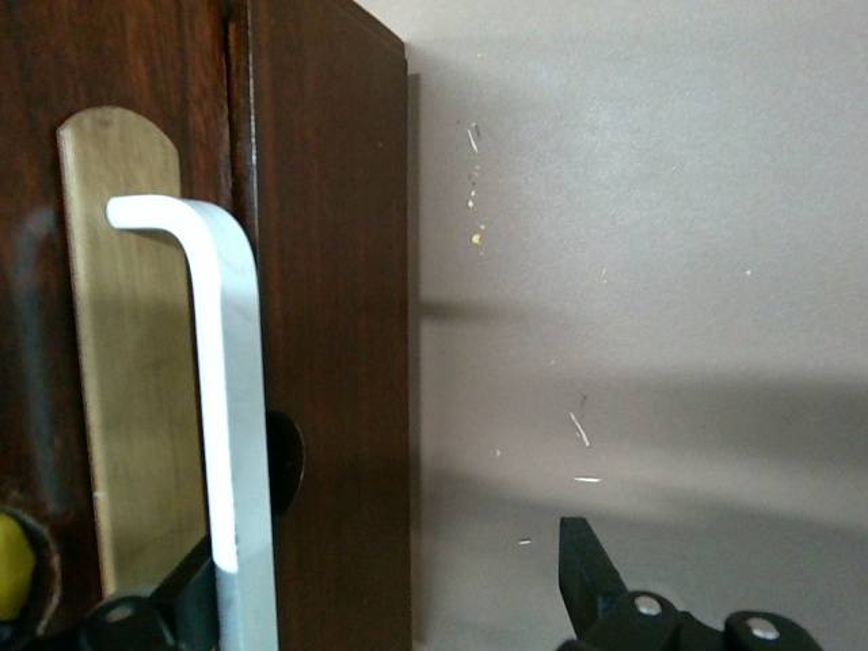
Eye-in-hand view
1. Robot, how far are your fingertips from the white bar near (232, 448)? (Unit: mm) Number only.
69
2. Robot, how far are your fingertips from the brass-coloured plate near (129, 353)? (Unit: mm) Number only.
94
